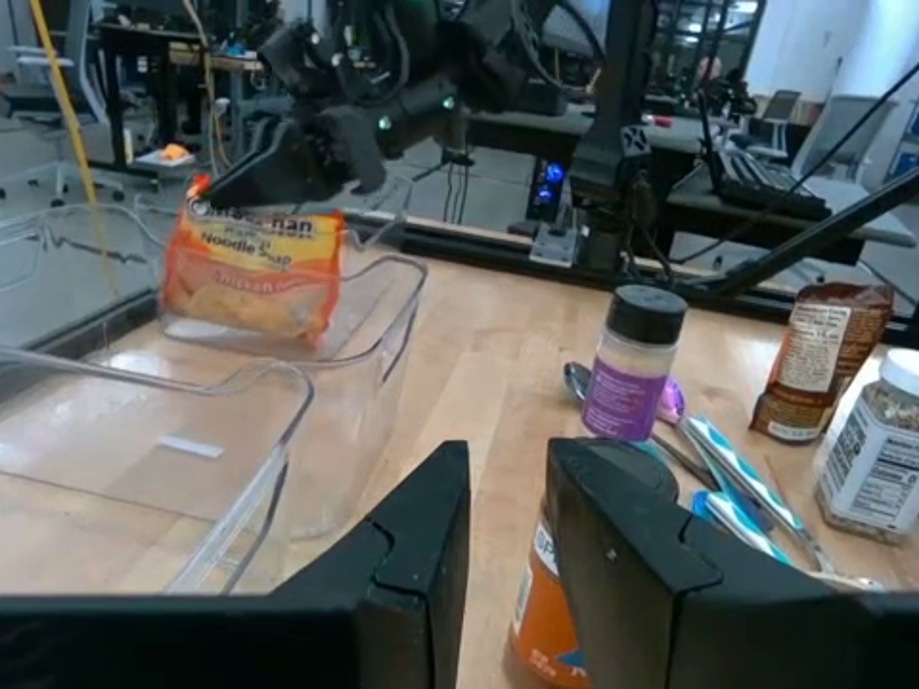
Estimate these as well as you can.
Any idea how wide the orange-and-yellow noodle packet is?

8.0 centimetres, roughly.

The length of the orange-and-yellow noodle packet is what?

12.5 centimetres, roughly.

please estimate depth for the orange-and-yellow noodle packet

The camera is 42.8 centimetres from the orange-and-yellow noodle packet.

